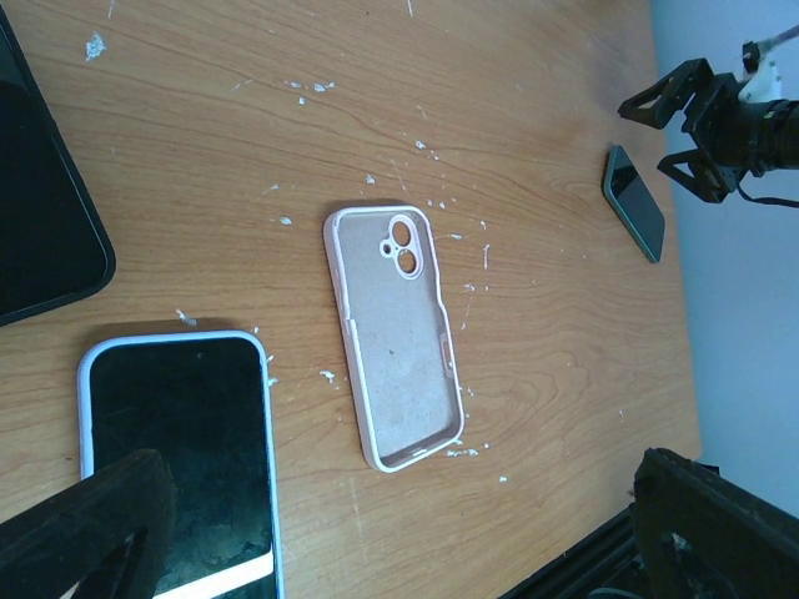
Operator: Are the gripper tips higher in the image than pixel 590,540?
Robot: Yep.
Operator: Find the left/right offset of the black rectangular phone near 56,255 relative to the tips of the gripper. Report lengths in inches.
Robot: Roughly 5.0 in left.
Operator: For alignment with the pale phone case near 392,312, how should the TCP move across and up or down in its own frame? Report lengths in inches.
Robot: It's 0.2 in left and 2.3 in down.
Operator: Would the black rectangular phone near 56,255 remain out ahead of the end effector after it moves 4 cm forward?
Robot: yep
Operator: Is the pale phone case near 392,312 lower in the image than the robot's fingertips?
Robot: Nope.
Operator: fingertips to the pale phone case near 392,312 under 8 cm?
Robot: nope
